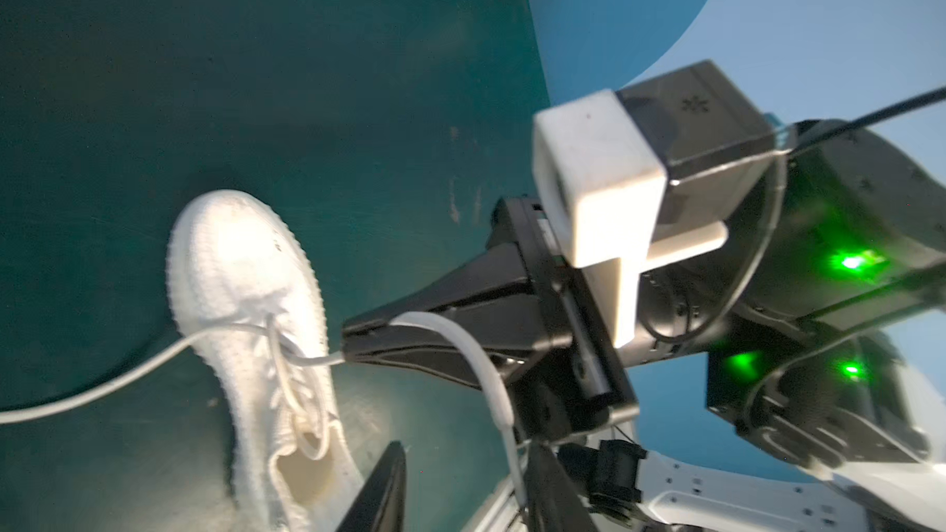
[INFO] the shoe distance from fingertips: 219 mm
